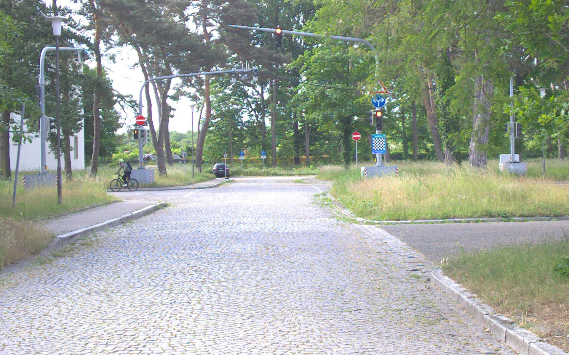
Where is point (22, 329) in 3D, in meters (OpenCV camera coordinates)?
(-2.43, 1.44, 9.51)

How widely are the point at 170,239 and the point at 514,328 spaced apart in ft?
37.3

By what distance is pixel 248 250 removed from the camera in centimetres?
1649

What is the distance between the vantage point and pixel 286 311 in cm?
1015

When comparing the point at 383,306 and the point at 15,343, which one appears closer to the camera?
the point at 15,343

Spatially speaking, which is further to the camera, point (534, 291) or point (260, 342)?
point (534, 291)

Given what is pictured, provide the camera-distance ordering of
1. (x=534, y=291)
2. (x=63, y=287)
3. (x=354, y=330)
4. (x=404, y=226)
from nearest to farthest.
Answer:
(x=354, y=330) < (x=534, y=291) < (x=63, y=287) < (x=404, y=226)

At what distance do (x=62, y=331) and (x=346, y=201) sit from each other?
26.4 meters

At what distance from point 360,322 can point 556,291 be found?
6.40ft

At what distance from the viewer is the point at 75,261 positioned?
15974 millimetres

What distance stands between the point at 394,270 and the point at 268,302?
3751 mm

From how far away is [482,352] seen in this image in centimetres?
833

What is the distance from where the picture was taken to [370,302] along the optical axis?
10.8m

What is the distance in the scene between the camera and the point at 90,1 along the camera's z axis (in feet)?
196

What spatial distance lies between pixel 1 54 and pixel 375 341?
12.2 metres

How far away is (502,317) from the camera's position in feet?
31.2

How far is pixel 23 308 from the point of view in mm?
10813

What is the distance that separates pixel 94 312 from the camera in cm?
1029

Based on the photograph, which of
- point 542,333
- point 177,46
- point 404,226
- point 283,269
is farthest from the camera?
point 177,46

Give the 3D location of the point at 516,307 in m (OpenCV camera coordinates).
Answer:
(2.20, 1.25, 9.55)

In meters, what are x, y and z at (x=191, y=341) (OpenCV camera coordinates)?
(-0.77, 1.41, 8.57)

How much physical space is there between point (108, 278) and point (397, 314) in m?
4.61

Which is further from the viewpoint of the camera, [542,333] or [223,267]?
[223,267]
